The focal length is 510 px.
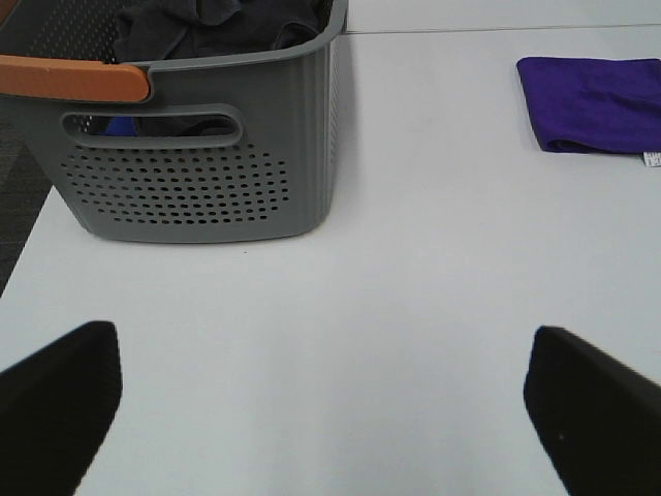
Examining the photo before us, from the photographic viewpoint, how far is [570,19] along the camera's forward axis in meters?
0.624

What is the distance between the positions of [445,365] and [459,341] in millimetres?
22

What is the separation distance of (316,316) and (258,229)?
0.287ft

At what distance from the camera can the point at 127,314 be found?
398 millimetres

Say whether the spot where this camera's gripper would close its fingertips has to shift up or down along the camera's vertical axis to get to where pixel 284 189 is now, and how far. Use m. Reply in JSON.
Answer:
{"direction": "up", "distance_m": 0.059}

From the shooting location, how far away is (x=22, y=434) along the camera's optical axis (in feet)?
0.278

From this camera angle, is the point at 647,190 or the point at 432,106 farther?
the point at 432,106

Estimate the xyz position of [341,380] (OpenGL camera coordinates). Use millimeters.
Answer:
(9, -108, -355)

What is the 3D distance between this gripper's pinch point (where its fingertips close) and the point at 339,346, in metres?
0.257

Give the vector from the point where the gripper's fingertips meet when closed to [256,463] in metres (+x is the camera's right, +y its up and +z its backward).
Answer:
(-0.045, -0.118, -0.202)

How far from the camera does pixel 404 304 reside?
0.390m

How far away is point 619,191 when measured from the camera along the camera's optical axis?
0.452 metres

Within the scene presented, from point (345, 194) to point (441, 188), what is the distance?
87mm

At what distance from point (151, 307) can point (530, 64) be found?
1.488 feet

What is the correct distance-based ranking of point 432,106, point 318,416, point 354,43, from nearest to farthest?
point 318,416
point 432,106
point 354,43

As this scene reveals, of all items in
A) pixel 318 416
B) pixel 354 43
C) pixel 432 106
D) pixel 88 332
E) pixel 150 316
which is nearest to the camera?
pixel 88 332

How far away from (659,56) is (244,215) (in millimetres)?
496

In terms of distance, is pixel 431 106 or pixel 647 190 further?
pixel 431 106

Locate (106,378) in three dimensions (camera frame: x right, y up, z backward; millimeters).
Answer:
(-49, -34, -113)

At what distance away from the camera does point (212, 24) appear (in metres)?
0.458

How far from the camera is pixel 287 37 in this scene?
1.421 feet

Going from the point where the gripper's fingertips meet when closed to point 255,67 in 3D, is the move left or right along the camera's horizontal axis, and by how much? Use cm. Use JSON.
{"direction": "left", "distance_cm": 4.2}

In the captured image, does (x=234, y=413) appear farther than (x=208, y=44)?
No

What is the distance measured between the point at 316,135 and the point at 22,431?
0.935 feet

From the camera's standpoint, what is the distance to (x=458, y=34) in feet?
2.017

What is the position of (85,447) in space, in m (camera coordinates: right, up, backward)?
(-0.050, -0.045, -0.105)

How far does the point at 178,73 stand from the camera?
297 millimetres
